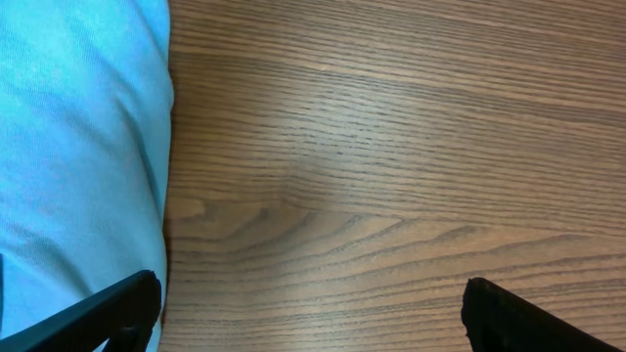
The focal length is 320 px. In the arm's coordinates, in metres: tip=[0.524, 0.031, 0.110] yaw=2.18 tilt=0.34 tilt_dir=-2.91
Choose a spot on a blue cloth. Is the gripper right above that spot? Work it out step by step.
Blue cloth: at (88, 94)
Spot straight below the gripper: (289, 204)
Error right in the picture ≈ -0.108 m
Error up in the picture ≈ 0.066 m
Picture right, in the arm's axes = (cos(yaw), sin(yaw)) = (cos(2.18), sin(2.18)) = (-0.572, 0.820)
Picture up, in the arm's axes = (-sin(yaw), cos(yaw)) = (-0.820, -0.572)
Move = error right × picture right + error up × picture up = -0.108 × (-0.572, 0.820) + 0.066 × (-0.820, -0.572) = (0.008, -0.126) m
Target = tip + move = (0.524, 0.031) + (0.008, -0.126) = (0.532, -0.095) m
Distance to move = √(0.008² + (-0.126)²) = 0.126 m
Lined up (within 0.02 m)? 0.126 ≥ 0.02, so no
